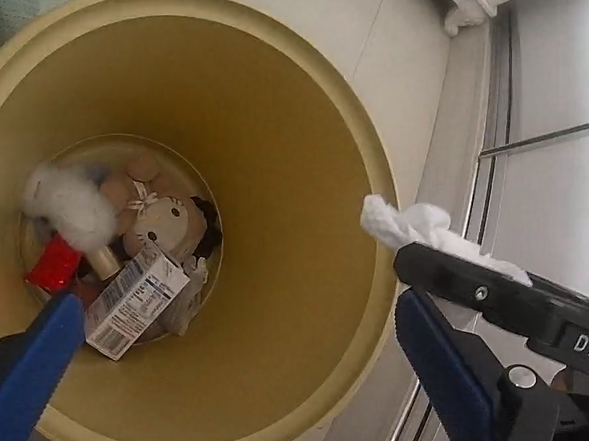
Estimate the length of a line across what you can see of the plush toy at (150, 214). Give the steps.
Real size ≈ 12.0 cm
Edges: (117, 172), (184, 259)
Size in pixels = √((184 - 117)² + (259 - 172)²) = 110 px
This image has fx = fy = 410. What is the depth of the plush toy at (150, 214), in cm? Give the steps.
Distance = focal length · real size / size in pixels = 410 · 12.0 / 110 = 44.7 cm
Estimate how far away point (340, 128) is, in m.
0.290
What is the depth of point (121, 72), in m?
0.290
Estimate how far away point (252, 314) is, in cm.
38.3
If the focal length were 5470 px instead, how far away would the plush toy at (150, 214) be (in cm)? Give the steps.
Distance = focal length · real size / size in pixels = 5470 · 12.0 / 110 = 596.7 cm
